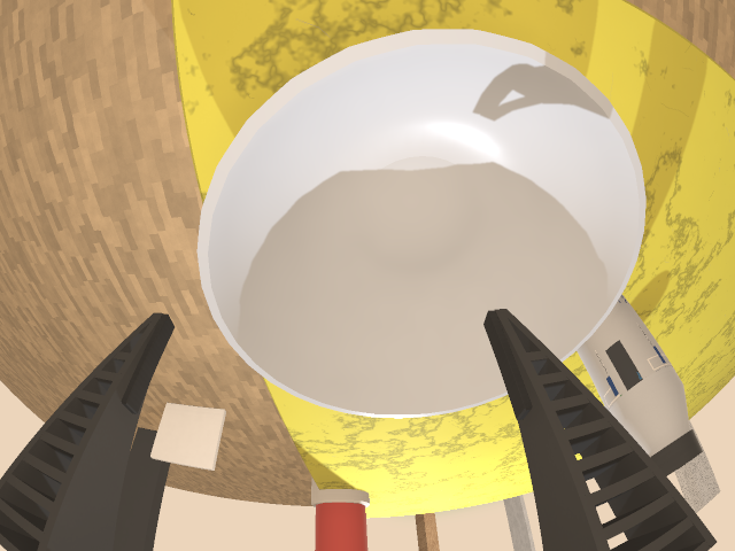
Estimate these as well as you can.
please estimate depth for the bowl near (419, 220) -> That's 12.5 cm.
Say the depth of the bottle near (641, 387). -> Somewhere near 10.2 cm.
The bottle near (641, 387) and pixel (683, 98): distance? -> Around 14.5 cm.
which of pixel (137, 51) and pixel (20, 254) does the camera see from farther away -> Pixel (20, 254) is farther.
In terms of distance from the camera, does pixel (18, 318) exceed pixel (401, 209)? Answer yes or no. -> yes
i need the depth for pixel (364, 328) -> 14.2 cm from the camera.
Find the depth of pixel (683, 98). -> Around 8.5 cm.
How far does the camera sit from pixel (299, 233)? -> 11.6 cm or so.
